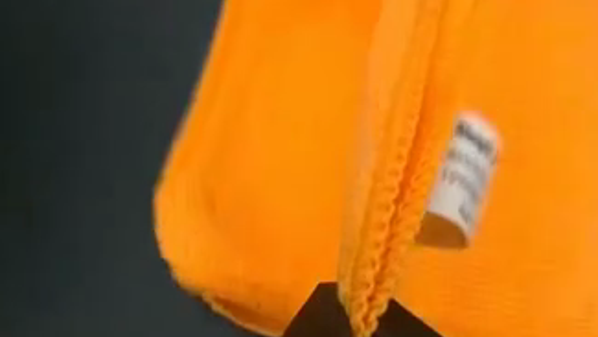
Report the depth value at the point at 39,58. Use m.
0.181
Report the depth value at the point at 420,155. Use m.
0.135
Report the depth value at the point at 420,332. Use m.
0.082
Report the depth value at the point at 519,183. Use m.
0.151
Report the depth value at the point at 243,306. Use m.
0.143
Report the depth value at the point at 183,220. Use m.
0.148
